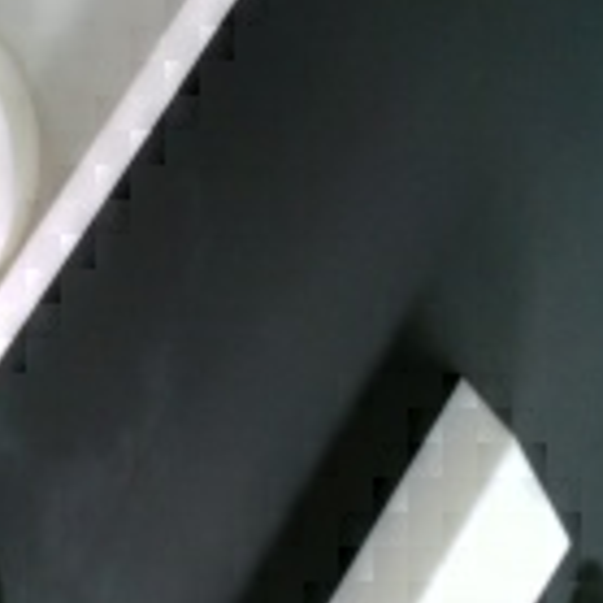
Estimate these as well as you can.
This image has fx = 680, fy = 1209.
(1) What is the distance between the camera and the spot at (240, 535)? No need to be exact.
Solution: 18 cm
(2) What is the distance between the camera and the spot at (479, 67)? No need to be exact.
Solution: 18 cm
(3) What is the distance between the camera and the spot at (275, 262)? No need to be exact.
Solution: 18 cm
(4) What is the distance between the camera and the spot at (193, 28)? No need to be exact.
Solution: 14 cm
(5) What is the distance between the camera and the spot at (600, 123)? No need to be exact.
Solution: 19 cm
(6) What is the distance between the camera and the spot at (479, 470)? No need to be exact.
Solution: 16 cm
